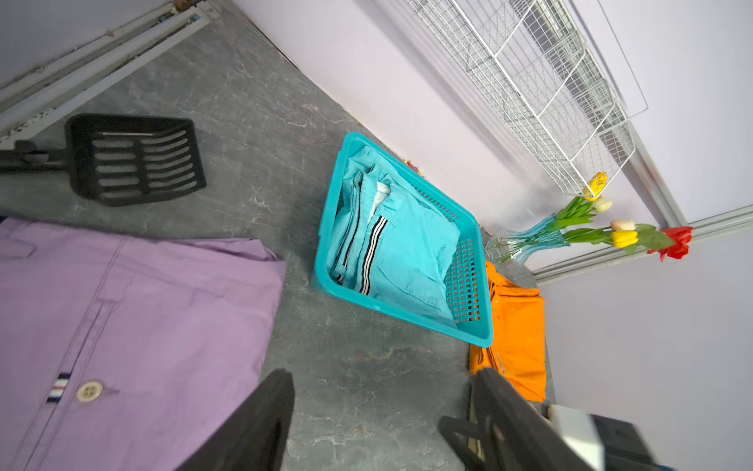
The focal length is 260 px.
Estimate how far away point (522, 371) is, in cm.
61.6
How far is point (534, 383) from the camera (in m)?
0.615
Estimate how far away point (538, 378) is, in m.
0.627
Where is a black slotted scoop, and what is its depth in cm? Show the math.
Location: (135, 159)
Opposite edges: (103, 114), (103, 204)
Apparent span = 204 − 114 = 90 px
Actual span ≈ 10.3 cm
Depth = focal length × actual span ÷ apparent span = 260 × 10.3 ÷ 90 = 29.8 cm
